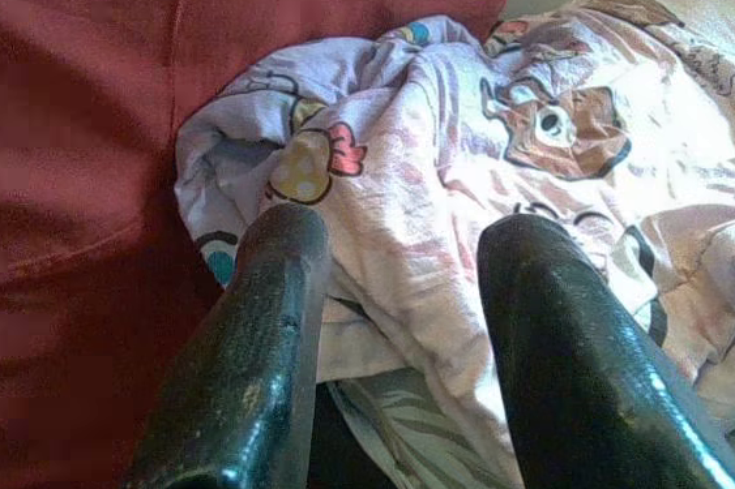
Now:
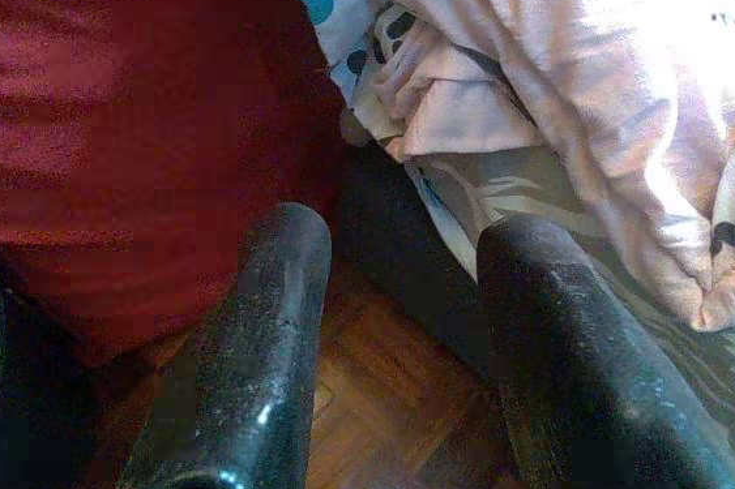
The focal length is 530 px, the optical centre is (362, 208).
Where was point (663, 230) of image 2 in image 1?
[501, 437]
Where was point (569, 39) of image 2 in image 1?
[404, 294]
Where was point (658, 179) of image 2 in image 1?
[489, 396]
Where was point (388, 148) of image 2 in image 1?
hidden
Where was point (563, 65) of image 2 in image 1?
[404, 312]
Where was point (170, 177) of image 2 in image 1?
[108, 412]
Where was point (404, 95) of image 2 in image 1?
hidden
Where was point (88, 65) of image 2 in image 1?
[34, 333]
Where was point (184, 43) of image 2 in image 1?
[120, 301]
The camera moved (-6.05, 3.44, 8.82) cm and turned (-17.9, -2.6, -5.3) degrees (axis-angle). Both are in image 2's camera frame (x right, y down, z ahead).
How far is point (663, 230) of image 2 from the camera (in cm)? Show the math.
Same point in image 1: (501, 437)
Lens distortion: small
Corrected for the turn = (501, 437) rotated by (17.9, 2.6, 5.3) degrees = (502, 272)
Parallax in x = 502 − 663 = -161 px
Pixels from centre = 502 − 362 = 140 px
Depth = (focal length × move right − pixels from centre × move ahead) / parallax = (530 × (-6.05) − 140 × 8.82) / (-161) = (-3206.5 − 1234.8) / (-161) = -4441.3 / (-161) = 27.6 cm
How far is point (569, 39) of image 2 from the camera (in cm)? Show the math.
Same point in image 1: (404, 294)
Lens distortion: small
Corrected for the turn = (404, 294) rotated by (17.9, 2.6, 5.3) degrees = (428, 132)
Parallax in x = 428 − 569 = -141 px
Pixels from centre = 428 − 362 = 66 px
Depth = (focal length × move right − pixels from centre × move ahead) / parallax = (530 × (-6.05) − 66 × 8.82) / (-141) = (-3206.5 − 582.12) / (-141) = -3788.62 / (-141) = 26.9 cm
